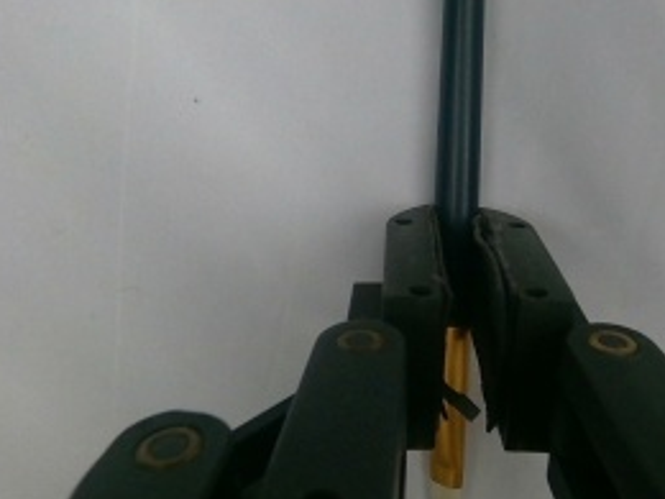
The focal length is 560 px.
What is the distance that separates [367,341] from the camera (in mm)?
73

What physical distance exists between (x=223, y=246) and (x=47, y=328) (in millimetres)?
39

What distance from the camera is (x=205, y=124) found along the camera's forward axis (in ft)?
0.346

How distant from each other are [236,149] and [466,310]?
0.168 feet

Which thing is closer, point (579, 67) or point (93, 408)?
point (579, 67)

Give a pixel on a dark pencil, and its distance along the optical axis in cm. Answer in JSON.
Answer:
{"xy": [459, 78], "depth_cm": 9.6}

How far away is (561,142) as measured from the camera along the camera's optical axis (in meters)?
0.099

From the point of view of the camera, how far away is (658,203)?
100 millimetres

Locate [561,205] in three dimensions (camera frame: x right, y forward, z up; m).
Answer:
(0.044, 0.102, 0.008)

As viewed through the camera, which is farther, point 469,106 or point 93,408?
point 93,408

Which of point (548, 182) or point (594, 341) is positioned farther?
point (548, 182)

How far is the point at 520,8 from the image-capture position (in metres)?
0.095

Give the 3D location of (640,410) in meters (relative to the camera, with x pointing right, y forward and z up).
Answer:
(0.034, 0.057, -0.018)

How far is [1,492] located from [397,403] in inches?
4.11

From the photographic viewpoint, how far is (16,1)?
0.339ft

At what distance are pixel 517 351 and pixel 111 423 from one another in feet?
0.284

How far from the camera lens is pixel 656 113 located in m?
0.096

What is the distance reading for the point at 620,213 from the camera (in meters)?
0.101
